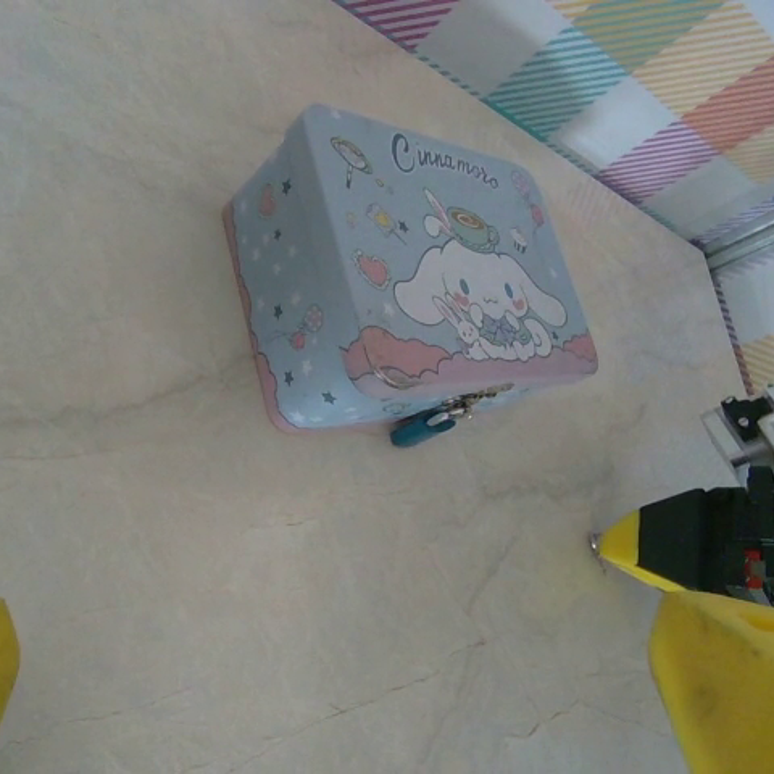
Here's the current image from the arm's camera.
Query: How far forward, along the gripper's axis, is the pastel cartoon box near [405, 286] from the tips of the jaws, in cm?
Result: 18.7 centimetres
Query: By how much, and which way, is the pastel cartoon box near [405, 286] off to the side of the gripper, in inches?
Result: right by 1.3 inches
